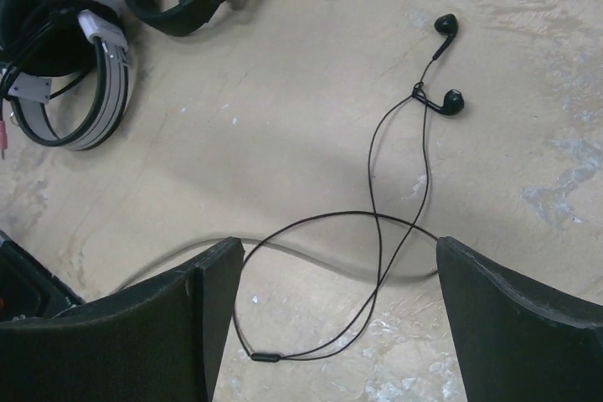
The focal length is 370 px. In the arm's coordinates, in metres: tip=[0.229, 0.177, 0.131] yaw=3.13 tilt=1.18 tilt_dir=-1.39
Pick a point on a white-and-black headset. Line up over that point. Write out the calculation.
White-and-black headset: pixel (36, 28)
Spot straight below the gripper: (411, 266)
Gap right in the picture ≈ -0.358 m
Gap up in the picture ≈ 0.247 m
Picture right, in the arm's axes = (cos(yaw), sin(yaw)) = (cos(3.13), sin(3.13)) = (-1.000, 0.012)
Picture up, in the arm's axes = (-sin(yaw), cos(yaw)) = (-0.012, -1.000)
Move = gap right × picture right + gap up × picture up = -0.358 × (-1.000, 0.012) + 0.247 × (-0.012, -1.000) = (0.355, -0.251) m
Goal = tip + move = (0.229, 0.177) + (0.355, -0.251) = (0.584, -0.074) m
Distance to move = √(0.355² + (-0.251)²) = 0.435 m
Already lined up (within 0.02 m)? 0.435 ≥ 0.02, so no
